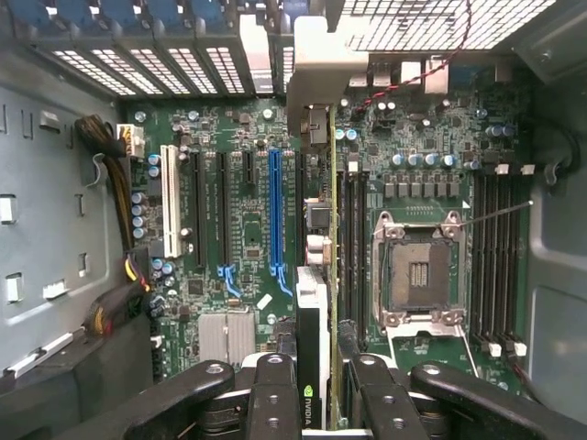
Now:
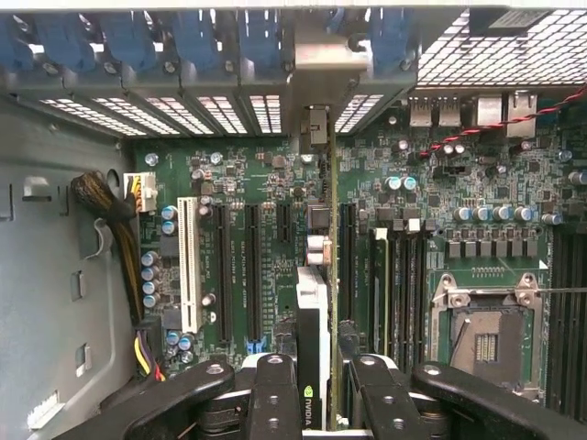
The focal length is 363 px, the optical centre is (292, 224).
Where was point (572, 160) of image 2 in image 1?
[488, 117]
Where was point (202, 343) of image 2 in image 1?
[182, 270]
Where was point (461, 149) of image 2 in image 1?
[393, 106]
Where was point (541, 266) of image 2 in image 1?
[464, 205]
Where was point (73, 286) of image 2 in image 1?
[76, 205]
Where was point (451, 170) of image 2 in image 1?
[384, 123]
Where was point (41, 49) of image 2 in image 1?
[55, 11]
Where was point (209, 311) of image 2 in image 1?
[188, 243]
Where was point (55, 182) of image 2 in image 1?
[63, 120]
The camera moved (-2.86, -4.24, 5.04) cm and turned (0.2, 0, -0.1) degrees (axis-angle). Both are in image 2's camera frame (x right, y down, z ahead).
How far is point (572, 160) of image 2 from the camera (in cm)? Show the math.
Same point in image 1: (488, 117)
Lens distortion: small
Without the rotation = (488, 117) rotated by (-0.2, 0, 0.1) degrees = (488, 119)
Parallax in x = 488 - 572 = -84 px
Pixels from centre = 488 - 292 = 196 px
Depth = (focal length · move right - pixels from centre · move ahead) / parallax = (363 · (-2.86) - 196 · 5.04) / (-84) = (-1038.18 - 987.84) / (-84) = -2026.02 / (-84) = 24.1 cm
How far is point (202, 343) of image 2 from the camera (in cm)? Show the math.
Same point in image 1: (182, 270)
Lens distortion: small
Without the rotation = (182, 270) rotated by (-0.2, 0, 0.1) degrees = (182, 271)
Parallax in y = 271 - 343 = -72 px
Pixels from centre = 271 - 224 = 47 px
Depth = (focal length · move down - pixels from centre · move ahead) / parallax = (363 · (-4.24) - 47 · 5.04) / (-72) = (-1539.12 - 236.88) / (-72) = -1776 / (-72) = 24.7 cm
